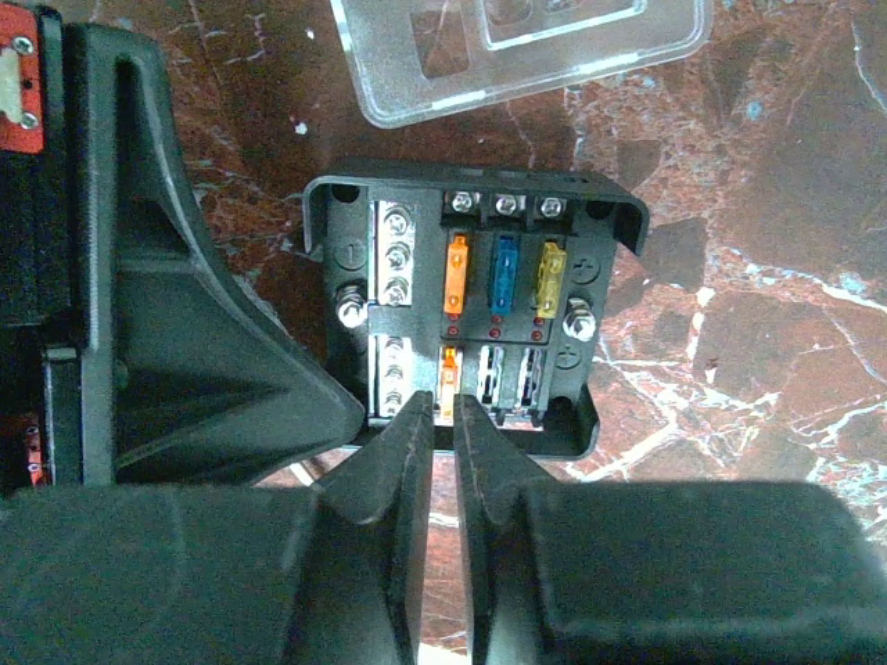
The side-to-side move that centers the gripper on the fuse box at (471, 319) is 1.3 centimetres right.
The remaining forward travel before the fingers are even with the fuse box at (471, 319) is 2.3 centimetres.
